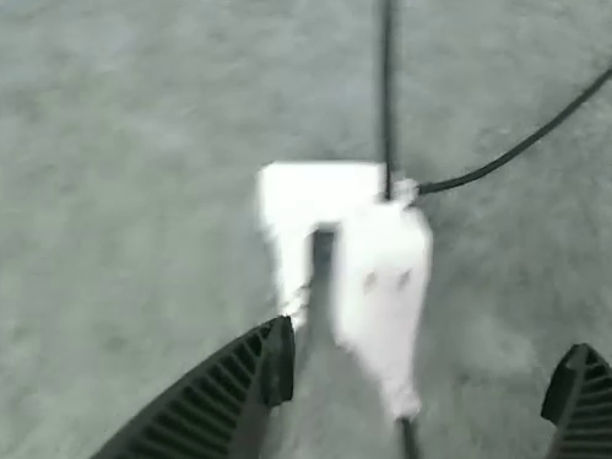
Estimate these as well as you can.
Question: Let me know the depth of the outlet socket @ (366, 259).
A. 9 cm
B. 19 cm
C. 37 cm
Answer: B. 19 cm

Question: Please report the distance between the lens and point (99, 367).
A. 21 cm
B. 39 cm
C. 76 cm
D. 11 cm
Answer: A. 21 cm

Question: If I'm looking through this camera, how far away is point (140, 400)?
A. 13 cm
B. 21 cm
C. 8 cm
D. 33 cm
Answer: B. 21 cm

Question: Point (140, 400) to the outlet socket @ (366, 259), how far?
A. 6 cm
B. 10 cm
Answer: B. 10 cm

Question: What distance is point (174, 12) from the camera at?
A. 12 cm
B. 21 cm
C. 6 cm
Answer: B. 21 cm

Question: quick q: point (481, 327) under 30 cm from the cam?
A. No
B. Yes
Answer: B. Yes

Question: Identify whichever of point (332, 91) and point (275, 204) lies farther from the camera.
A. point (332, 91)
B. point (275, 204)
Answer: A. point (332, 91)

Question: What distance is there between point (275, 204) and point (481, 327)?
A. 10 cm
B. 16 cm
Answer: A. 10 cm

